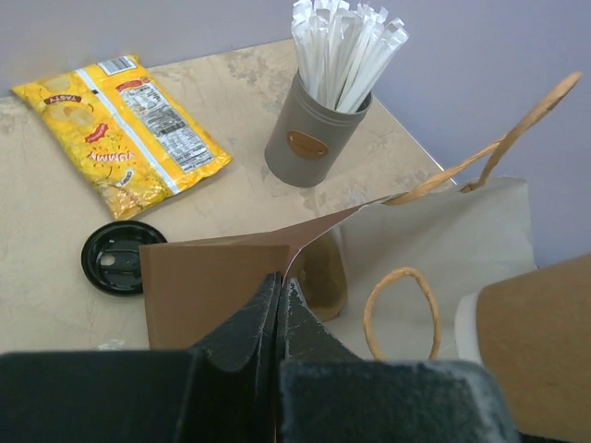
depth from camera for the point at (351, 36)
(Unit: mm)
About 393 mm from the camera.
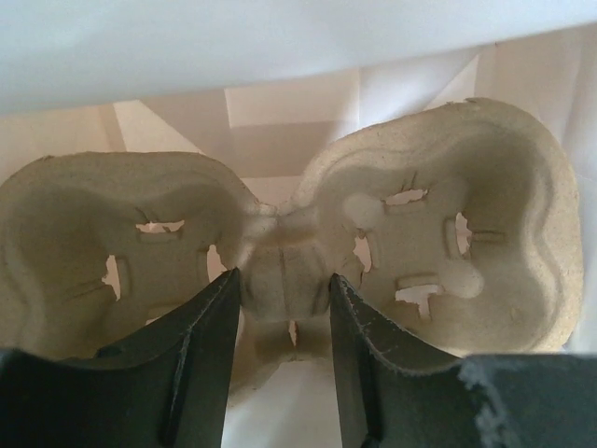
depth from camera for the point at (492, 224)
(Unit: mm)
About 146 mm from the camera.
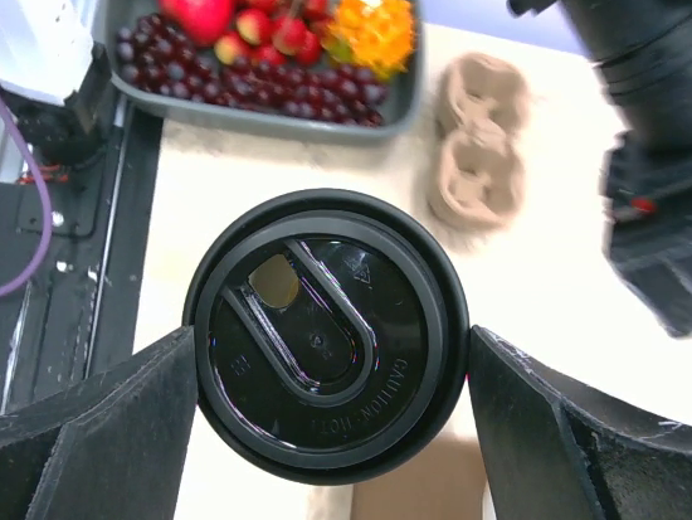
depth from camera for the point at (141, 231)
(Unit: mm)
About 523 mm from the camera.
